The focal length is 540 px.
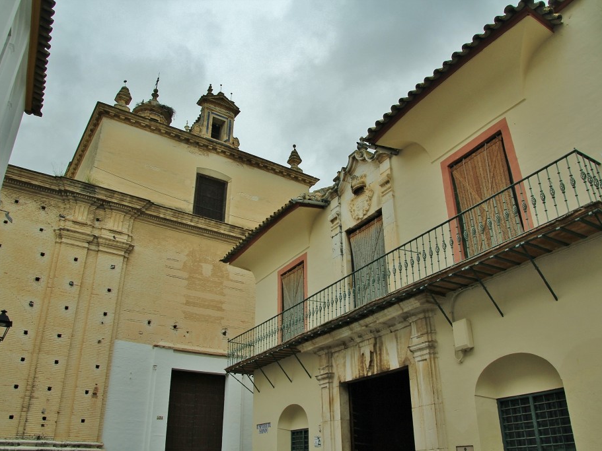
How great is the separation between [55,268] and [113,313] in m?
2.22

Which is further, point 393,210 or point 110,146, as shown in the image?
point 110,146

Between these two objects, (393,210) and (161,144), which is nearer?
(393,210)

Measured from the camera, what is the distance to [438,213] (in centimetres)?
925

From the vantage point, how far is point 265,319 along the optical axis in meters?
14.2

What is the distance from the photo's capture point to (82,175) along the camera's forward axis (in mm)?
20818

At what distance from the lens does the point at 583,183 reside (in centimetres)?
690

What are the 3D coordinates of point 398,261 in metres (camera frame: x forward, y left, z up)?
(9.78, -1.75, -0.64)

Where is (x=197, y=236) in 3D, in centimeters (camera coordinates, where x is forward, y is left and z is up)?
(2022, 383, -39)

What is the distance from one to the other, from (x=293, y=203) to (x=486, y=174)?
4.89 m

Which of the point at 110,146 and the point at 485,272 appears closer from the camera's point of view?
the point at 485,272

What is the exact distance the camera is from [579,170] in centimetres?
683

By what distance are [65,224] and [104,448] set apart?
6.88 m

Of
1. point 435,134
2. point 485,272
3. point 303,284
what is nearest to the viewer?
point 485,272

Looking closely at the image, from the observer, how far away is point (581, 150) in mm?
7085

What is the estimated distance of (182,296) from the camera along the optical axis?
18911 mm

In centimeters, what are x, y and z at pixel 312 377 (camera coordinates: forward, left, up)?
(1135, -24, -317)

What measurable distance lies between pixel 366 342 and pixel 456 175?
340 centimetres

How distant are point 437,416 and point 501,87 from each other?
5.08 metres

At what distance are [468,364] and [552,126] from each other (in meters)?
3.59

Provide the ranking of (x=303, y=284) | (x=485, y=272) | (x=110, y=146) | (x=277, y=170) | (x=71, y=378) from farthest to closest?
1. (x=277, y=170)
2. (x=110, y=146)
3. (x=71, y=378)
4. (x=303, y=284)
5. (x=485, y=272)

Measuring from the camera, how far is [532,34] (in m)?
7.75

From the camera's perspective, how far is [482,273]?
7592 mm
